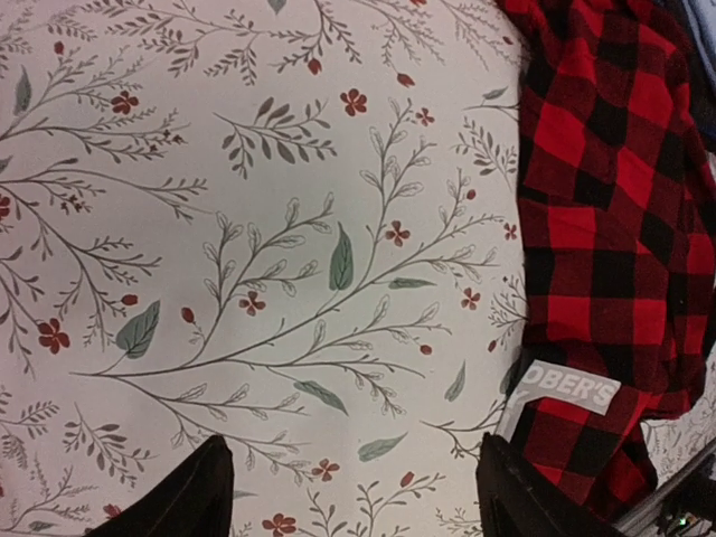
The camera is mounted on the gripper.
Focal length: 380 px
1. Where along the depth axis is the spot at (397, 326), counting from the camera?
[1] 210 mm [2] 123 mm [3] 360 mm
[1] 210 mm
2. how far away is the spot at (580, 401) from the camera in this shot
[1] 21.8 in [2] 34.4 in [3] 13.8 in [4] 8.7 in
[4] 8.7 in
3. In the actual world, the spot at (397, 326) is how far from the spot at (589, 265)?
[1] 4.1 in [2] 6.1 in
[2] 6.1 in
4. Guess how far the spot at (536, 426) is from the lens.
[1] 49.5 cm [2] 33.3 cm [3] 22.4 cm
[3] 22.4 cm
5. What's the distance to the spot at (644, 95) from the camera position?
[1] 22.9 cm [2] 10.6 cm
[1] 22.9 cm
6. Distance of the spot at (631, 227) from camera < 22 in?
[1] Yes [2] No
[1] Yes
